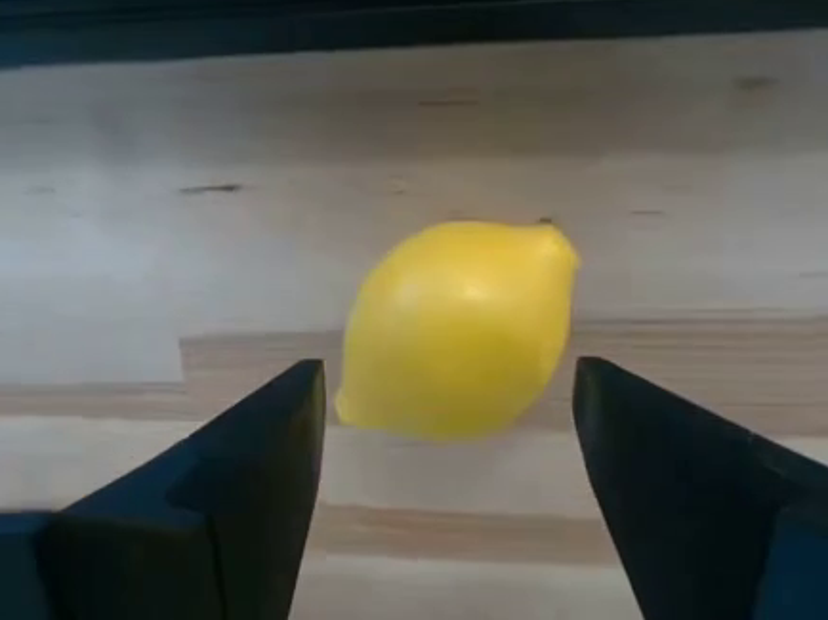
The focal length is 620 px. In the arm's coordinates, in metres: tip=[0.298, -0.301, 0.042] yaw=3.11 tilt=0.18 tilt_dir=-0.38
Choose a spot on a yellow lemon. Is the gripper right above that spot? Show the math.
Yellow lemon: at (458, 330)
Spot straight below the gripper: (468, 329)
Error right in the image ≈ -0.002 m
Error up in the image ≈ 0.000 m
Image right, in the arm's axes = (cos(yaw), sin(yaw)) = (cos(3.11), sin(3.11)) = (-1.000, 0.032)
Image up, in the arm's axes = (-sin(yaw), cos(yaw)) = (-0.032, -1.000)
Move = error right · image right + error up · image up = -0.002 · (-1.000, 0.032) + 0.000 · (-0.032, -1.000) = (0.002, 0.000) m
Target = tip + move = (0.298, -0.301) + (0.002, 0.000) = (0.300, -0.301) m
Distance to move = √(0.002² + 0.000²) = 0.002 m
Lined up (within 0.02 m)? 0.002 < 0.02, so yes
